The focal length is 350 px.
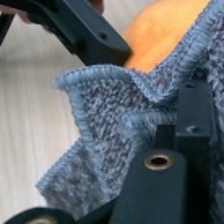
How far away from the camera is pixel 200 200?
0.237 feet

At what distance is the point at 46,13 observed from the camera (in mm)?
151

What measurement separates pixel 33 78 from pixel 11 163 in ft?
0.300

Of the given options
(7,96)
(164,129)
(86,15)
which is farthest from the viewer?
(7,96)

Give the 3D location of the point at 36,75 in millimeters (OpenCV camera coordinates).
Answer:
(-65, -33, 336)

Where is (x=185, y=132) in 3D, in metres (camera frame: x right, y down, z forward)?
(0.015, 0.004, 0.070)

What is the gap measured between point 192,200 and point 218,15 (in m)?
0.046

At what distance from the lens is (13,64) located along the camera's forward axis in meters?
0.359

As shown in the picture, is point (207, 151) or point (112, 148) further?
point (112, 148)

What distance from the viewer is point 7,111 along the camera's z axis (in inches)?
12.26

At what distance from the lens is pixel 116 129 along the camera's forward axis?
0.095 meters

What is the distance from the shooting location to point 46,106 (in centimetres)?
30.1

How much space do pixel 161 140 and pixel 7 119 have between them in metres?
0.238

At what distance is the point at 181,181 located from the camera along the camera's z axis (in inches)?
2.42

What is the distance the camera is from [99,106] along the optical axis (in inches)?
3.79

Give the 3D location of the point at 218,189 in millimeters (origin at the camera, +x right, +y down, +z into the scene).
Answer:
(22, 16, 73)

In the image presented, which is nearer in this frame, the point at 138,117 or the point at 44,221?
the point at 44,221

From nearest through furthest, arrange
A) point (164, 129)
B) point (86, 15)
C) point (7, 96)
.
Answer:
point (164, 129), point (86, 15), point (7, 96)

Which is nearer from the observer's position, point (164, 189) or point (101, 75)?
point (164, 189)

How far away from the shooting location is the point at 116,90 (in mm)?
96

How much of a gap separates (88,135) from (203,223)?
3.8cm

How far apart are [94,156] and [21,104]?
22.5 centimetres
